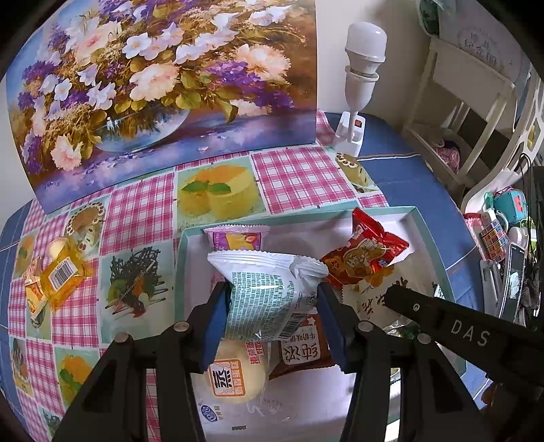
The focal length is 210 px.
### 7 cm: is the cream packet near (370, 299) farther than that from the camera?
Yes

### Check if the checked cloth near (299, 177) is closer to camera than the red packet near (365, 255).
No

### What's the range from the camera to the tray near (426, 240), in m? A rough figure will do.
0.21 m

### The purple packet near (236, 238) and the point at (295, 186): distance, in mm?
128 mm

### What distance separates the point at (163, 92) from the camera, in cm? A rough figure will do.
21 cm

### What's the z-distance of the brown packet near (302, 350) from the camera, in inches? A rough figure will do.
6 in

